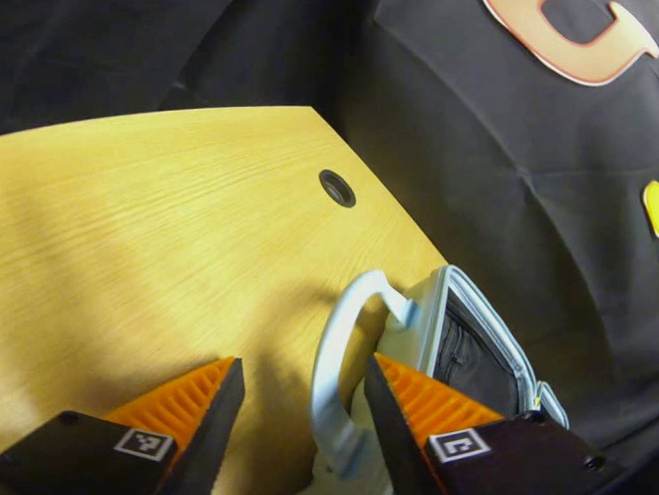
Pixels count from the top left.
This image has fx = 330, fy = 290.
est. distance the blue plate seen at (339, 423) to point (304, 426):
no blue plate in this image
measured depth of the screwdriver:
no screwdriver visible
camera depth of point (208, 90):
43.7 centimetres
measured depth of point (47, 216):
9.5 centimetres
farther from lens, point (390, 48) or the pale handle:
point (390, 48)
